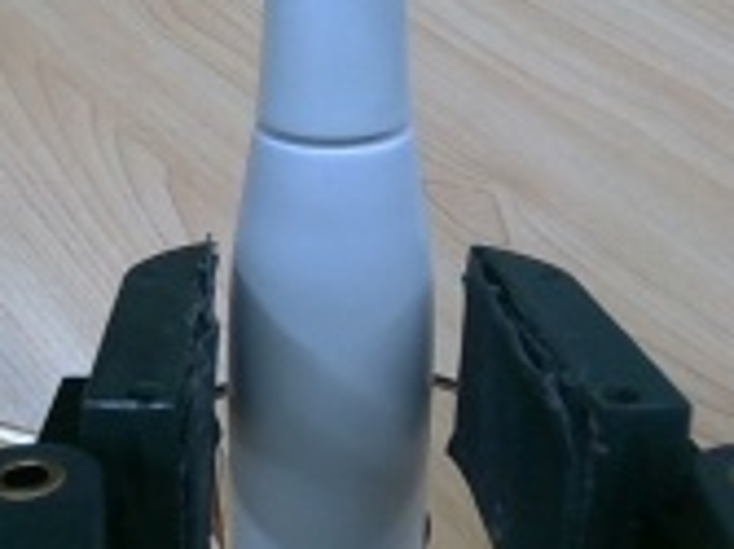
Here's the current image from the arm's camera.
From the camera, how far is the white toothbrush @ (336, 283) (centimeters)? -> 8.5
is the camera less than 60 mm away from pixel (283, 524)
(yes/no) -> no
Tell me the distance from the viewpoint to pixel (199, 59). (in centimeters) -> 30.0
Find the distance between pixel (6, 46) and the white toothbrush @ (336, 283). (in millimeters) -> 252
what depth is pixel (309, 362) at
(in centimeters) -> 8.7
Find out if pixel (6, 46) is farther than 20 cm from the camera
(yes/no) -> yes
